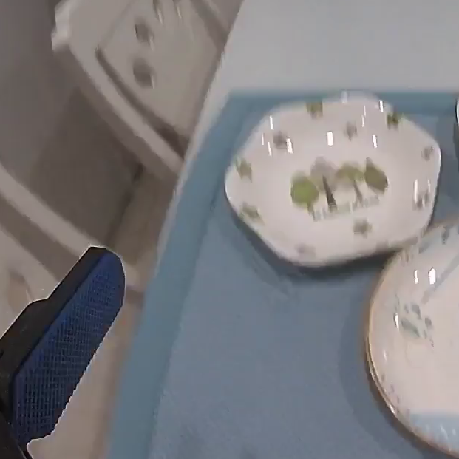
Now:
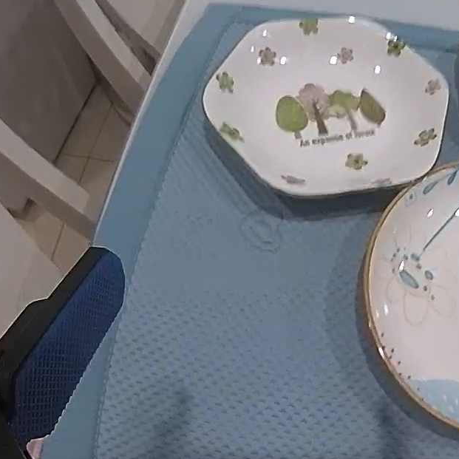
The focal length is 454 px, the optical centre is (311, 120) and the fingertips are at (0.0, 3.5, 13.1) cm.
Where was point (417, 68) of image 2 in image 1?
[413, 136]
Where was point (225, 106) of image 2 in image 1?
[245, 191]
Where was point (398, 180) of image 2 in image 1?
[397, 242]
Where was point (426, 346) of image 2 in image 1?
[426, 384]
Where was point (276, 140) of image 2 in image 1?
[291, 216]
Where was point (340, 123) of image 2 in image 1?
[347, 194]
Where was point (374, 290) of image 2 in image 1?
[378, 340]
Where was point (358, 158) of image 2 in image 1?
[364, 225]
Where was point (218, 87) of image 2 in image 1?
[238, 175]
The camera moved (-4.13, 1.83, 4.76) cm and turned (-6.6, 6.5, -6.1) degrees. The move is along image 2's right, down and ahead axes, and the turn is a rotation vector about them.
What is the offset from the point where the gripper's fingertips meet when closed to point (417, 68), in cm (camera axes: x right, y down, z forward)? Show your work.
Same point in image 1: (413, 136)
Lens distortion: small
With the camera's turn undone = (413, 136) rotated by (6.6, -6.5, 6.1) degrees = (361, 92)
Shift in x = 361 - 417 = -56 px
Pixels from centre = 361 - 311 = 50 px
Depth = (focal length × move right - pixels from centre × move ahead) / shift = (454 × (-4.13) - 50 × 4.76) / (-56) = (-1875.02 - 238) / (-56) = -2113.02 / (-56) = 37.7 cm
Right of the camera ≈ 9.1 cm
Down from the camera ≈ -4.5 cm
From the fingertips = (right, down, depth) - fingertips = (9.1, -4.5, 37.7) - (0.0, 3.5, 13.1) = (9.1, -8.0, 24.6) cm
Between the fingers? no
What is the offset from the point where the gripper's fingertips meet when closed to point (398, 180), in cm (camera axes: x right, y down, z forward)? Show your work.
Same point in image 1: (397, 242)
Lens distortion: small
With the camera's turn undone = (397, 242) rotated by (6.6, -6.5, 6.1) degrees = (333, 192)
Shift in x = 333 - 398 = -65 px
Pixels from centre = 333 - 311 = 22 px
Depth = (focal length × move right - pixels from centre × move ahead) / shift = (454 × (-4.13) - 22 × 4.76) / (-65) = (-1875.02 - 104.72) / (-65) = -1979.74 / (-65) = 30.5 cm
Right of the camera ≈ 6.0 cm
Down from the camera ≈ 4.1 cm
From the fingertips = (right, down, depth) - fingertips = (6.0, 4.1, 30.5) - (0.0, 3.5, 13.1) = (6.0, 0.6, 17.4) cm
Between the fingers? no
